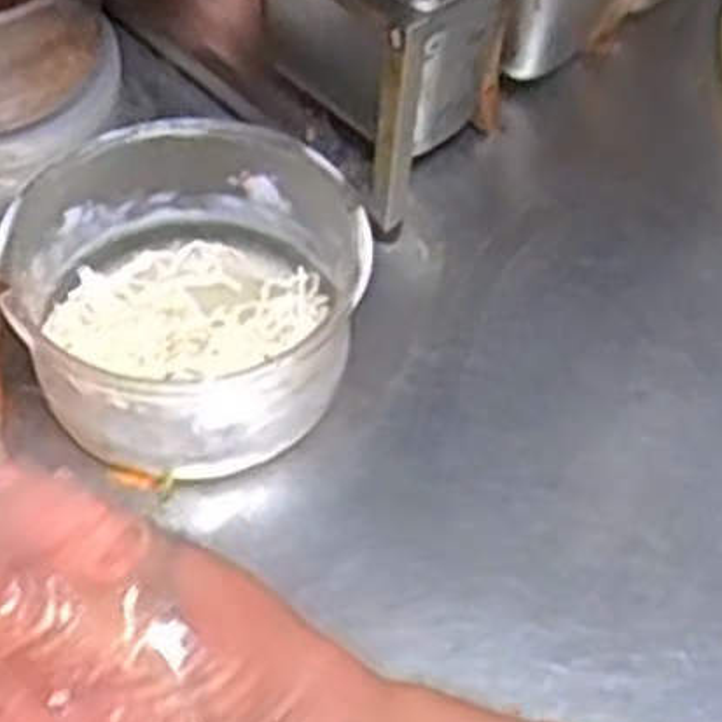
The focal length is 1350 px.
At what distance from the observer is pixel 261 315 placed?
0.743 metres

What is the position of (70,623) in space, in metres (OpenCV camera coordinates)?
(-0.064, 0.058, 0.309)

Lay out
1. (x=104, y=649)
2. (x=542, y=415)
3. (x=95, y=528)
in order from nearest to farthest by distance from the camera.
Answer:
1. (x=104, y=649)
2. (x=95, y=528)
3. (x=542, y=415)

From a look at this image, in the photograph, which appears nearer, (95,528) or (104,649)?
(104,649)

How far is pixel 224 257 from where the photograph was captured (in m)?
0.765

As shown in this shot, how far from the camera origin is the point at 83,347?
0.702 m

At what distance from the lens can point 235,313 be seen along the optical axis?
74.4 centimetres

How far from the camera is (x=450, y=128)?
810 millimetres

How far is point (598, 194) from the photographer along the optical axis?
0.824m

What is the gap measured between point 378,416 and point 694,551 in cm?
17.6

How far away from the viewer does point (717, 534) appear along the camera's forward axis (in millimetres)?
683

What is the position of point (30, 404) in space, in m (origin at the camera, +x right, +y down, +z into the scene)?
(-0.169, 0.022, 0.705)

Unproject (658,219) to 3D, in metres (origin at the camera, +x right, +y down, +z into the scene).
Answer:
(0.183, -0.087, 0.821)

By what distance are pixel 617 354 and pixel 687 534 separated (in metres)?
0.118

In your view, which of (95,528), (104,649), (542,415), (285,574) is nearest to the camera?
(104,649)

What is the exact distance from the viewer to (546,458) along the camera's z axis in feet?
2.307

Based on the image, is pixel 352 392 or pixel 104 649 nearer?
pixel 104 649

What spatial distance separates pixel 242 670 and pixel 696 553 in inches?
15.68

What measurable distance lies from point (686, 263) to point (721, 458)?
0.137 metres

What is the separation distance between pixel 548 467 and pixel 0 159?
367 mm

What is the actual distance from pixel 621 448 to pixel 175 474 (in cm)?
23.1

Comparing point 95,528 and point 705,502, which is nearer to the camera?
point 95,528

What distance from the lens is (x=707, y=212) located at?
83.4 cm
